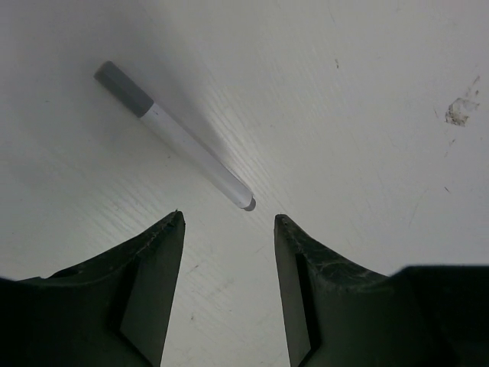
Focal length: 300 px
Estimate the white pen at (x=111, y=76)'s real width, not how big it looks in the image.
1.3 cm
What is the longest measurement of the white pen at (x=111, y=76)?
12.8 cm
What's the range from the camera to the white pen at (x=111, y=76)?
15.7 cm
